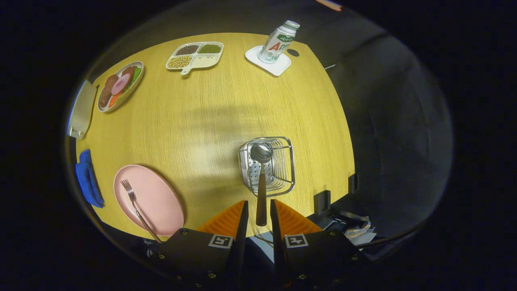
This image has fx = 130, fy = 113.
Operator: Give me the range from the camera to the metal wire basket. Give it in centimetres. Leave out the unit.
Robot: 30
